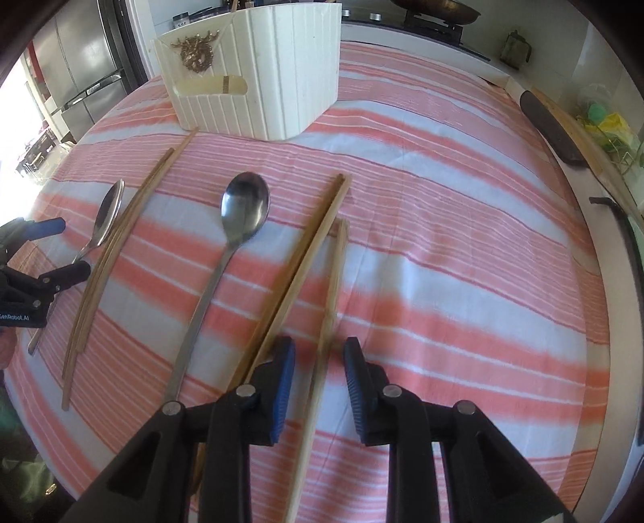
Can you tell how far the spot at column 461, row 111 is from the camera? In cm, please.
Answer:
Around 23.3 cm.
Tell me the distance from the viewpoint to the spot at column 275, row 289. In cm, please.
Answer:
Around 13.8 cm.
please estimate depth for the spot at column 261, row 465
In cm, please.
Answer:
Around 9.8 cm.
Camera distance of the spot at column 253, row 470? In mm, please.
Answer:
Around 97 mm.
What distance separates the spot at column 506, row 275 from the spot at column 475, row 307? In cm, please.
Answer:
Around 4.3 cm.
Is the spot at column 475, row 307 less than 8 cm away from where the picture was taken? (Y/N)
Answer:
N.
